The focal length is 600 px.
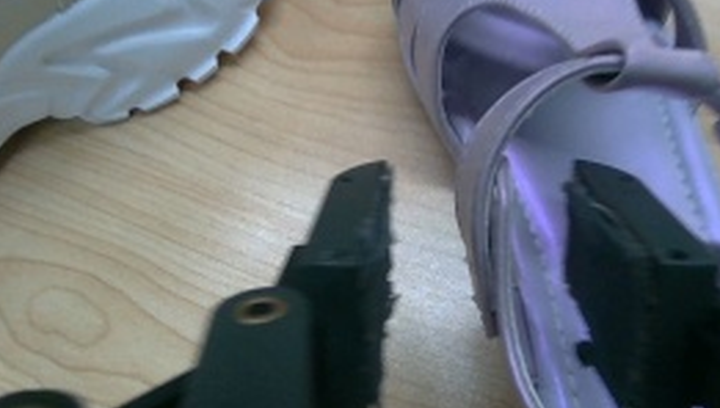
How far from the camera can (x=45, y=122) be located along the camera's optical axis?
0.20 metres

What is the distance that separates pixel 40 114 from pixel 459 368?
0.447 feet

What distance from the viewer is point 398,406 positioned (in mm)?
136

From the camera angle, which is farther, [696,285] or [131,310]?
[131,310]

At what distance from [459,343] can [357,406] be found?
2.45 inches

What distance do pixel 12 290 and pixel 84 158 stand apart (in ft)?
0.14

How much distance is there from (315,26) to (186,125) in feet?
0.17

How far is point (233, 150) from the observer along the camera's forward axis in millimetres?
176

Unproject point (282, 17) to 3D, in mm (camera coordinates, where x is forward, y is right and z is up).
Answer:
(197, -25, 61)

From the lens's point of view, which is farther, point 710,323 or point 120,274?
point 120,274

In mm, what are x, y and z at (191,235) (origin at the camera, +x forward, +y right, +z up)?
(167, -44, -8)

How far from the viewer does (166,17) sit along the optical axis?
171mm

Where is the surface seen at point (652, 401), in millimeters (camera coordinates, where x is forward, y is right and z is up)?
(75, 38, -26)

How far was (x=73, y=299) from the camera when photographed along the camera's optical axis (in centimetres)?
16.5

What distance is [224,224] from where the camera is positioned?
0.17 metres

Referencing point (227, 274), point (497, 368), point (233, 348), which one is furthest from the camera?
point (227, 274)

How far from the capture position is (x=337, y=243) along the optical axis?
3.17 inches

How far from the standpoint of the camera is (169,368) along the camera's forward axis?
0.15m

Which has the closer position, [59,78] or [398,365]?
[398,365]

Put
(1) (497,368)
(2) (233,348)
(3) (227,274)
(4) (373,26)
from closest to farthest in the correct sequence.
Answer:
(2) (233,348) < (1) (497,368) < (3) (227,274) < (4) (373,26)

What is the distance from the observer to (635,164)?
131 millimetres

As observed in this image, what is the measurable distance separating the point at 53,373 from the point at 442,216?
103 mm

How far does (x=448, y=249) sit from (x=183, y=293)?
0.07 m
